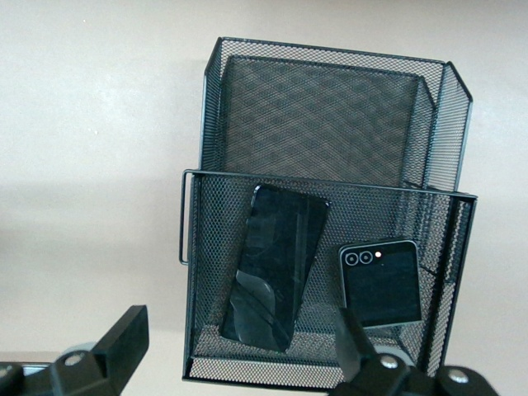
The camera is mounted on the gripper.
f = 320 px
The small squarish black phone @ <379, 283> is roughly 7.2 cm across.
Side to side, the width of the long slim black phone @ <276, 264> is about 6.9 cm.
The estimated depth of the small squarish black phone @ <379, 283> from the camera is 29.8 cm.
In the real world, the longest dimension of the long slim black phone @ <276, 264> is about 16.3 cm.
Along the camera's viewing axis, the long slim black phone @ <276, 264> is 31.4 cm out.
